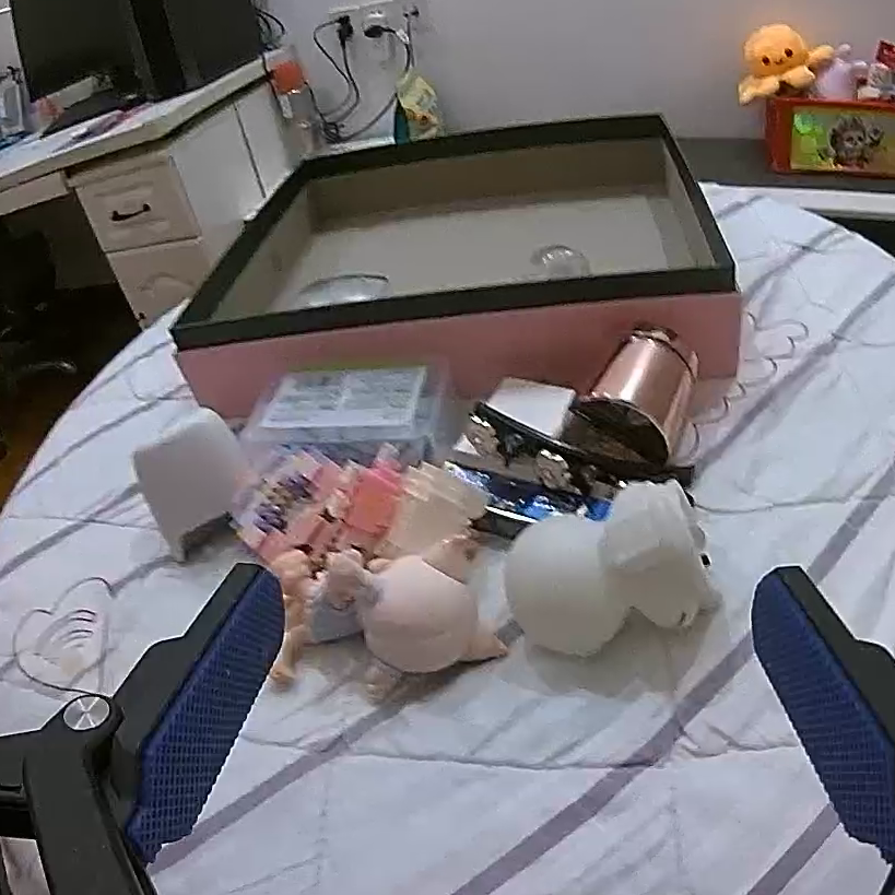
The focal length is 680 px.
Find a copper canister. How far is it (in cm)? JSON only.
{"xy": [645, 389], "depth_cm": 26.2}
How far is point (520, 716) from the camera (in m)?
0.20
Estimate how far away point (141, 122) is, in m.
1.08
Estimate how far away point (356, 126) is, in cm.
154.4
